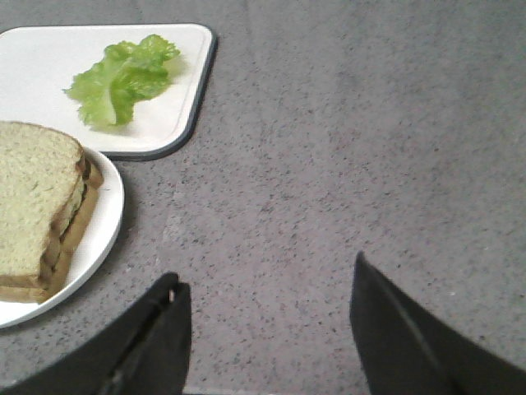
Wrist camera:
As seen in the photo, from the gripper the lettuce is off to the left.
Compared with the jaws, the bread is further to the left in the image.
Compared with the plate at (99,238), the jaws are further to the right in the image.
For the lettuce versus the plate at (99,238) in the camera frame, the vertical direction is up.
